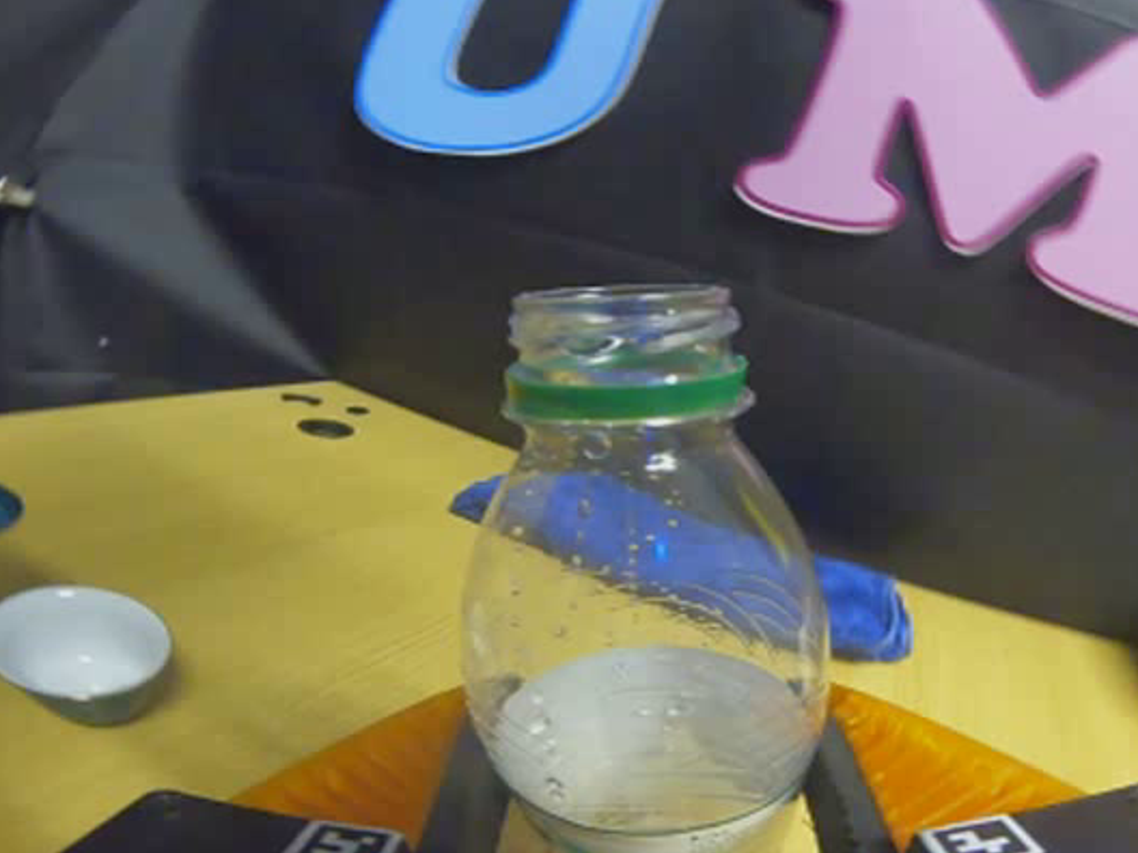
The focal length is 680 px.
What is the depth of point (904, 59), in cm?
42.7
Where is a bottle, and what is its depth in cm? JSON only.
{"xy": [641, 582], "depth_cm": 9.0}
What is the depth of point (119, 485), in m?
0.403
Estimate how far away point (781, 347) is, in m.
0.541
